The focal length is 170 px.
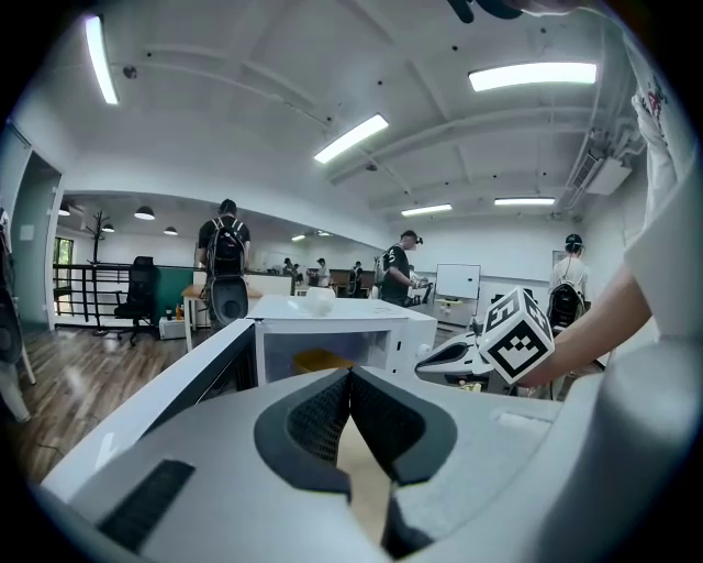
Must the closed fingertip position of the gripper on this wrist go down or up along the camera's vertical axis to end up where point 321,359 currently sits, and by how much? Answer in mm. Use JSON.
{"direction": "down", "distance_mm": 184}

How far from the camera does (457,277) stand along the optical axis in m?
4.367

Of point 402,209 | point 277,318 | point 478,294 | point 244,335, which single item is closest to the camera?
point 244,335

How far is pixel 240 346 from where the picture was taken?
20.2 centimetres

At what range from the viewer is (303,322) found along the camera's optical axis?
1.018 ft

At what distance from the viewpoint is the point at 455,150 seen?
225.8cm

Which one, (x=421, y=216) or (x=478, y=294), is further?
(x=421, y=216)

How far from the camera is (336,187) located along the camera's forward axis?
4.030 metres

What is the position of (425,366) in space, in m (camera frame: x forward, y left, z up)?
(0.234, -0.118, -0.132)

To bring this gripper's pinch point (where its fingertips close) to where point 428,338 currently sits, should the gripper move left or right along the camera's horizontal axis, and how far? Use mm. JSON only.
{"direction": "right", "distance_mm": 194}

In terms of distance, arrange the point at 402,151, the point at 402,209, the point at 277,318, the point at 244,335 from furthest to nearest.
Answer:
the point at 402,209
the point at 402,151
the point at 277,318
the point at 244,335

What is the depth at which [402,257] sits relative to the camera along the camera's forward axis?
2063 millimetres

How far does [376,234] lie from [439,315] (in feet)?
13.479

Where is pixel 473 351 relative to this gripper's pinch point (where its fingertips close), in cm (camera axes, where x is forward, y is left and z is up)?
(8.3, -16.5, -4.2)

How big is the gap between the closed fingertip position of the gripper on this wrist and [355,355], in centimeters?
45.2

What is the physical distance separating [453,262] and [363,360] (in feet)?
16.746

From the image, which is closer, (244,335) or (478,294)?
(244,335)

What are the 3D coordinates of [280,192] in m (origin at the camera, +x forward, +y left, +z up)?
(3.034, 1.464, 1.880)

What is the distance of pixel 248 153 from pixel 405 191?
150.37 inches

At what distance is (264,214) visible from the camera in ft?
9.492

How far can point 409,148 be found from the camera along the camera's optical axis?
2.361 metres

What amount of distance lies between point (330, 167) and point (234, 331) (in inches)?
169.11

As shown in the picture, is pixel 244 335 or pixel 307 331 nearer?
pixel 244 335

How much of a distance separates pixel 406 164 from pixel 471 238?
286.4cm

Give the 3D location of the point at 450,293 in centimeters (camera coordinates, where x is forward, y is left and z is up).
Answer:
(450.3, -296.5, -28.2)

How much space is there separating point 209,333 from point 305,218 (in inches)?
117.56

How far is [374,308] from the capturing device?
1.612ft
